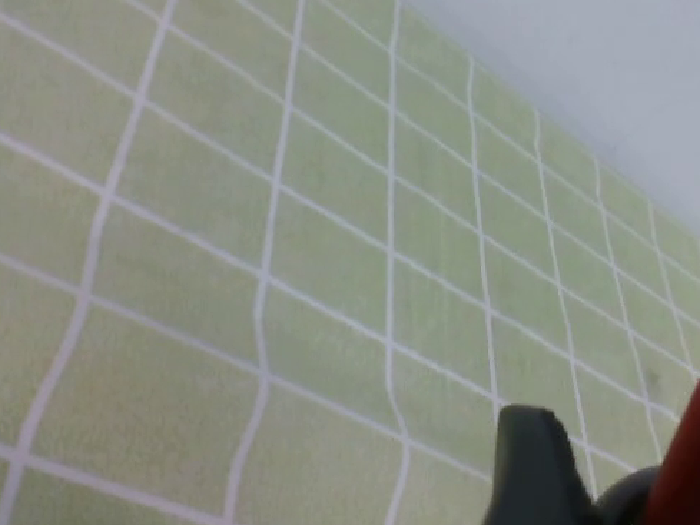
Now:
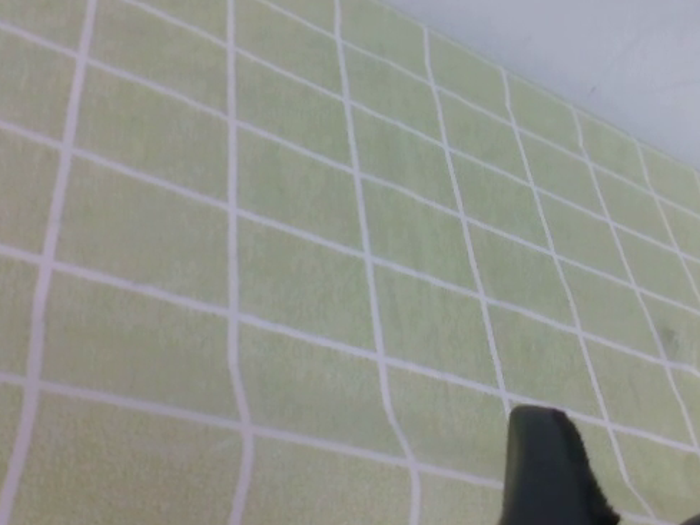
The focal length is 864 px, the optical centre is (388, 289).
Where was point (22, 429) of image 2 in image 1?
[69, 333]
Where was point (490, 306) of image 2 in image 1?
[493, 318]
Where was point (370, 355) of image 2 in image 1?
[379, 337]
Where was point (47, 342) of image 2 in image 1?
[101, 263]
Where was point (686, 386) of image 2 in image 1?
[662, 429]
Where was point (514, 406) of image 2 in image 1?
[504, 407]
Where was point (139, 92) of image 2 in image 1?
[209, 63]
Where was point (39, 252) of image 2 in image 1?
[102, 184]
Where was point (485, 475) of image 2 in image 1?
[469, 463]
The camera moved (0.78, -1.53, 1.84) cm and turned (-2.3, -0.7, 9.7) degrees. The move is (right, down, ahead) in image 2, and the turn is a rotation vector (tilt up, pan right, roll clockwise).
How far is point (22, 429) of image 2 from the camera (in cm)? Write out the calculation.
In image 1: (69, 333)
Lens distortion: small
With the camera's turn undone = (69, 333) rotated by (2.3, 0.7, -9.7) degrees = (91, 350)
Disparity in y = 350 - 429 = -79 px
Pixels from centre = 350 - 289 = 61 px
Depth = (focal length * move down - pixels from centre * move ahead) / disparity = (864 * (-1.53) - 61 * 1.84) / (-79) = (-1321.92 - 112.24) / (-79) = -1434.16 / (-79) = 18.2 cm
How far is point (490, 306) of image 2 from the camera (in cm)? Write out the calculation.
In image 1: (493, 318)
Lens distortion: small
With the camera's turn undone = (493, 318) rotated by (2.3, 0.7, -9.7) degrees = (504, 264)
Disparity in y = 264 - 306 = -42 px
Pixels from centre = 264 - 289 = -25 px
Depth = (focal length * move down - pixels from centre * move ahead) / disparity = (864 * (-1.53) - (-25) * 1.84) / (-42) = (-1321.92 - (-46)) / (-42) = -1275.92 / (-42) = 30.4 cm
